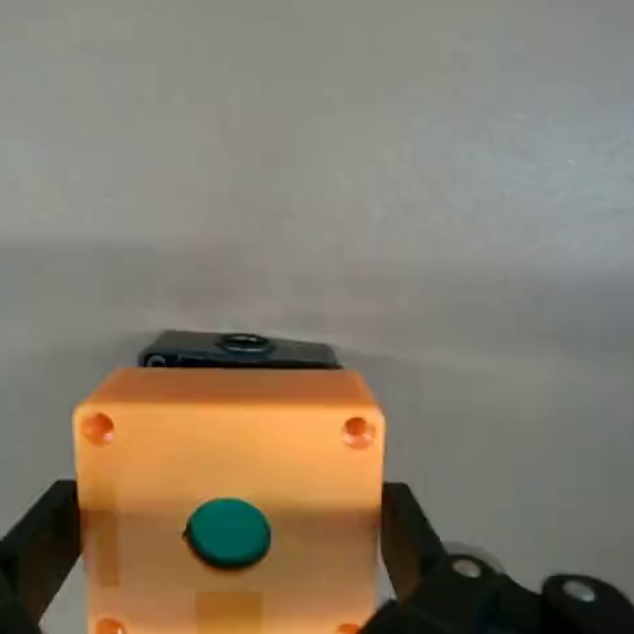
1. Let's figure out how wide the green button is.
~2 centimeters
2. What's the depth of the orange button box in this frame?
~13 centimeters
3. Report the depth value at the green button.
~13 centimeters
